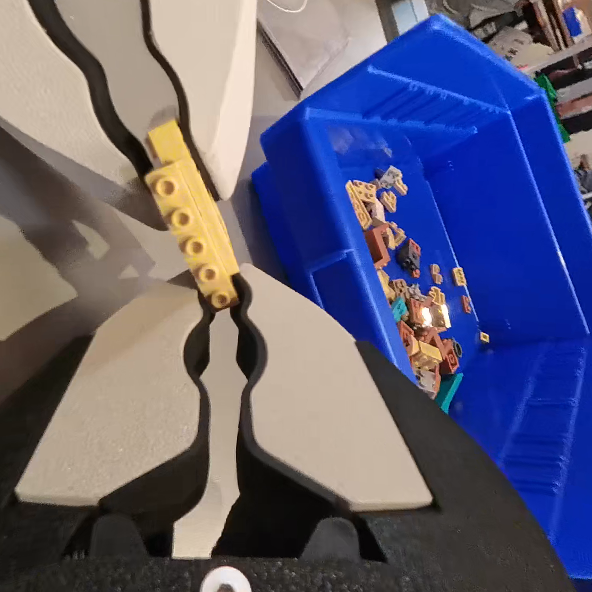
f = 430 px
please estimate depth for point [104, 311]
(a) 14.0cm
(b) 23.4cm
a

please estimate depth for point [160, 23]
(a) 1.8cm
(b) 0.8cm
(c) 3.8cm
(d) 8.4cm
d

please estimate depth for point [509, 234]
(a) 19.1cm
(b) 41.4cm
b

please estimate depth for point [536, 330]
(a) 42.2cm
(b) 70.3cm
a

